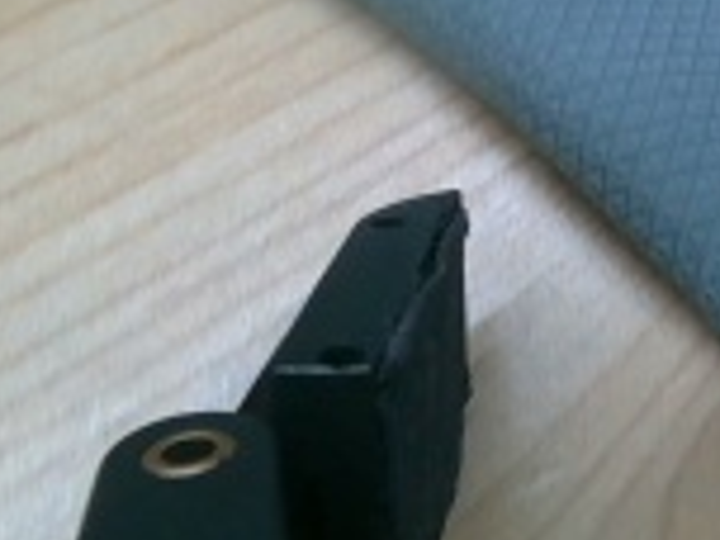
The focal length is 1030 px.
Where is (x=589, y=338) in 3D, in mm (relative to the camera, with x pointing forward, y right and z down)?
(109, 25, 7)

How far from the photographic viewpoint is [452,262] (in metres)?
0.09

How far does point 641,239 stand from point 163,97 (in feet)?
0.20

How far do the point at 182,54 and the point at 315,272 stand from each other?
3.5 cm

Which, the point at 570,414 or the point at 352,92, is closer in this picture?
the point at 570,414

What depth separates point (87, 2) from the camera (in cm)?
14.0

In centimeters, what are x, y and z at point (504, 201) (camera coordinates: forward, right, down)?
(11.8, 1.7, -0.8)

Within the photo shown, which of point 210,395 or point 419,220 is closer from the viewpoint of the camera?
point 419,220

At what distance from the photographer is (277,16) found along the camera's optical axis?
0.13 m

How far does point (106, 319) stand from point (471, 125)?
4.6cm

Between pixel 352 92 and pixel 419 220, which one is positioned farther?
pixel 352 92

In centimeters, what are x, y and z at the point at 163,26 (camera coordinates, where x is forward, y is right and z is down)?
(13.6, -2.4, -3.1)

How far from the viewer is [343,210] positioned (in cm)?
12.1

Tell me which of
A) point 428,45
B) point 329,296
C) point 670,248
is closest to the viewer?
point 329,296

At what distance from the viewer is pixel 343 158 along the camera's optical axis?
12.4cm

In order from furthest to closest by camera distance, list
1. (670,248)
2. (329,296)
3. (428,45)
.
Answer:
(428,45), (670,248), (329,296)

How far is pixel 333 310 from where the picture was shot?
78 millimetres

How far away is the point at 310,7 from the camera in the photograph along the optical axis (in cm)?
13.3

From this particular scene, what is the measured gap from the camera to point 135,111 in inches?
5.20

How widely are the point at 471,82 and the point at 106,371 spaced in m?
0.05

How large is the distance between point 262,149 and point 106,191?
18 millimetres

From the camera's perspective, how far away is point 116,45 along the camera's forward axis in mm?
136
